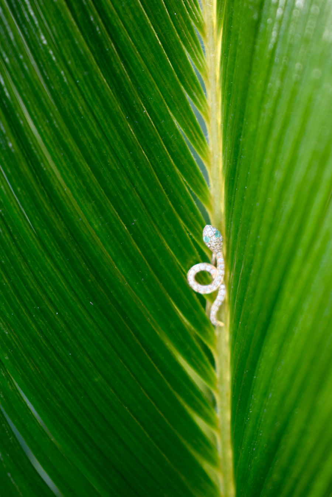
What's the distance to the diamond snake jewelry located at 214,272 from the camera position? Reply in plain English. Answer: 95 mm or so.
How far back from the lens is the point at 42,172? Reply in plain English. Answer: 87 mm, roughly.
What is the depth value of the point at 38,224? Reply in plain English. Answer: 87 mm, roughly.
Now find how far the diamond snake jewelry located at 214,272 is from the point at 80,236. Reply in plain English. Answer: They're about 32 mm apart.
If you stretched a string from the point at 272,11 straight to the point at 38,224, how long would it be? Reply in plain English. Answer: The distance is about 61 mm.
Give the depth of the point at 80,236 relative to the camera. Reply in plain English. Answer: I'd say 90 mm.
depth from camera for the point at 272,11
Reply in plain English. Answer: I'd estimate 73 mm.
